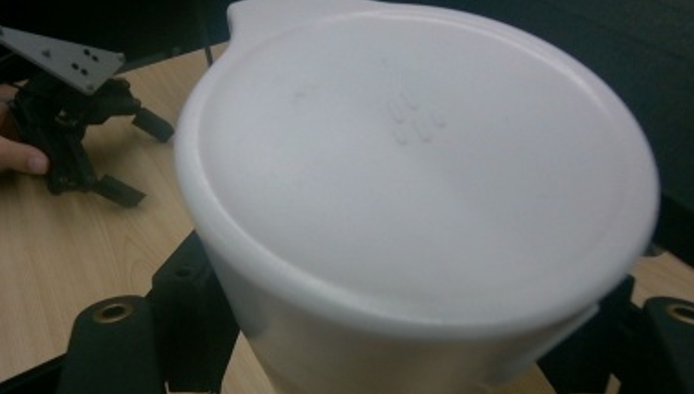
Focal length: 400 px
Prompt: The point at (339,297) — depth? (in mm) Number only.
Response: 48

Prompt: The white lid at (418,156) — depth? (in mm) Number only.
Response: 64

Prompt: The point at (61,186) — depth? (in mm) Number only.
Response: 331

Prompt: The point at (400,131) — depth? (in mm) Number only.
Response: 66

